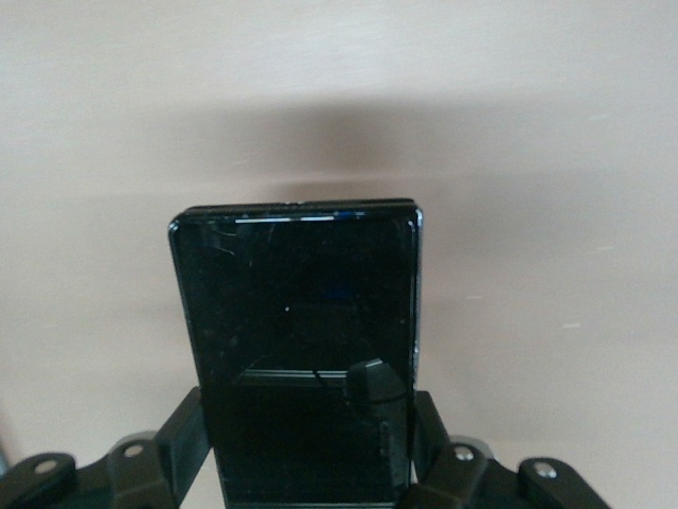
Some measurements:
Tell me if the spot at pixel (525, 41) is farther away than the spot at pixel (103, 402).
A. No
B. Yes
=> A.
Roughly how far is the spot at pixel (525, 41) from the spot at pixel (431, 110) in the actual scene?
A. 4.6 cm
B. 0.9 cm
C. 2.7 cm
D. 1.6 cm
=> A.
What is the distance between the camera and the spot at pixel (496, 97)?
A. 17.7 cm
B. 9.5 cm
=> A.
Seen from the camera, which is farther off, the spot at pixel (431, 110) or the spot at pixel (219, 472)?
A. the spot at pixel (219, 472)
B. the spot at pixel (431, 110)
=> B.
I'd like to know the distance between the spot at pixel (73, 28) and the spot at pixel (496, 97).
A. 18.6 cm
B. 6.5 cm
C. 3.8 cm
D. 11.0 cm
=> A.
